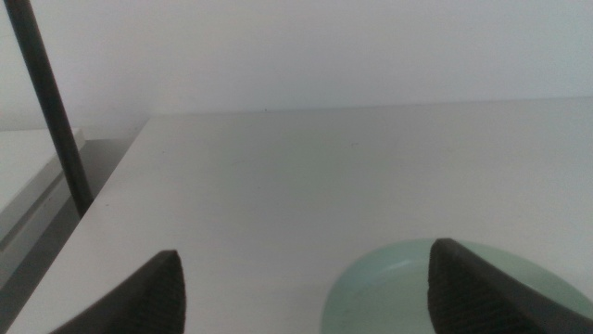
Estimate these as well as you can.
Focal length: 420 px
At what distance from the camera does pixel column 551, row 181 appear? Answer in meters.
Approx. 0.438 m.
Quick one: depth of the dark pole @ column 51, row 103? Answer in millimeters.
Approx. 376 mm.
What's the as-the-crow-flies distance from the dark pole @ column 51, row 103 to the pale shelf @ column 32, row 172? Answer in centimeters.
Approx. 16.4 cm.
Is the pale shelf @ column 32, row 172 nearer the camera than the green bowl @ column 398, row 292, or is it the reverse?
The green bowl.
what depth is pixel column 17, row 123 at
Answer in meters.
Approx. 0.635 m.
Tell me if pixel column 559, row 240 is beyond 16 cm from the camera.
Yep.
